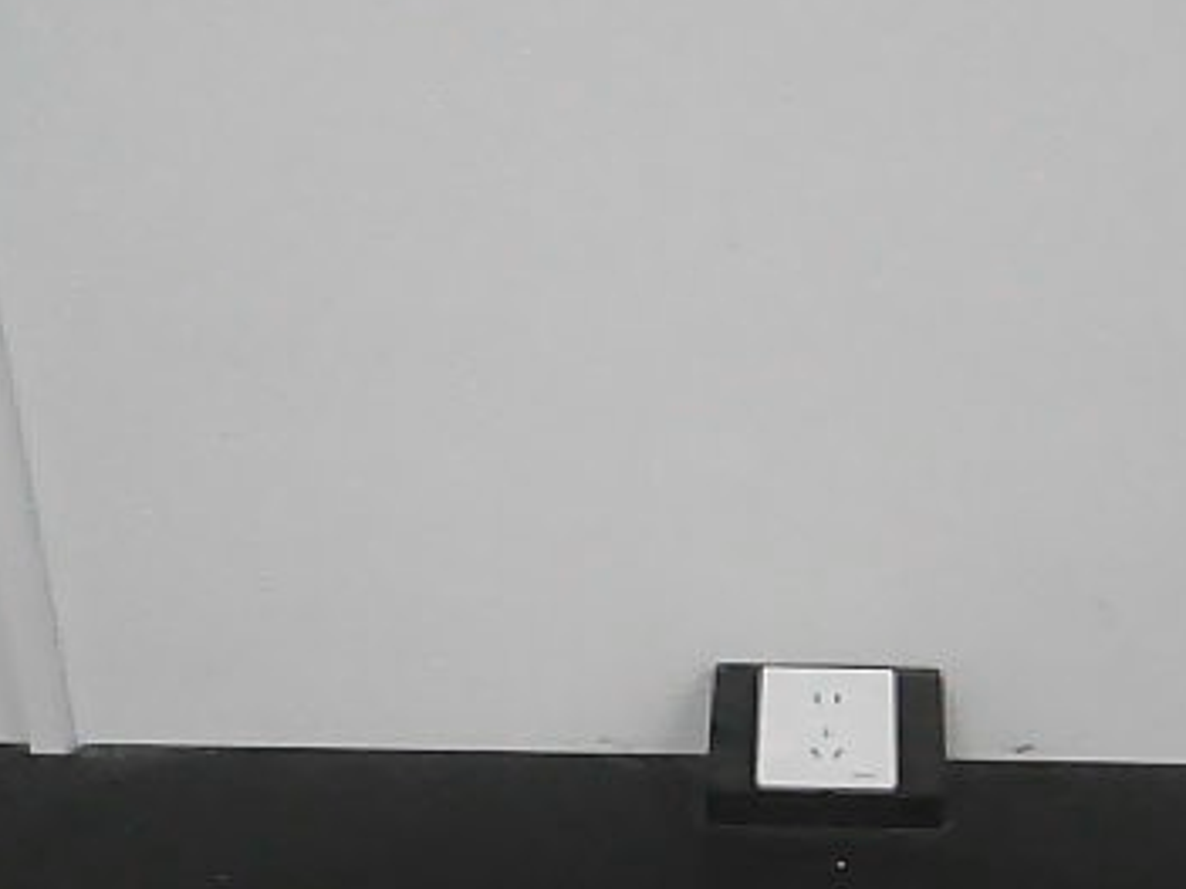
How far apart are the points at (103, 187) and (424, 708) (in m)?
0.364
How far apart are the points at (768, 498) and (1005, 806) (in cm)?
24.2
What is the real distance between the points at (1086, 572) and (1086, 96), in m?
0.277
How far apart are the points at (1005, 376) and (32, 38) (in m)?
0.578
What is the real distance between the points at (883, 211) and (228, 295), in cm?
39.0
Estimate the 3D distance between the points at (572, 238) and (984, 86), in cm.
24.6
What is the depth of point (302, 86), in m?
0.928
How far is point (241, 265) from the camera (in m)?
0.972
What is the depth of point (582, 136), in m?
0.928
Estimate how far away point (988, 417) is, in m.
0.987
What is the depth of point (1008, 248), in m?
0.946
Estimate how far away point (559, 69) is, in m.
0.916
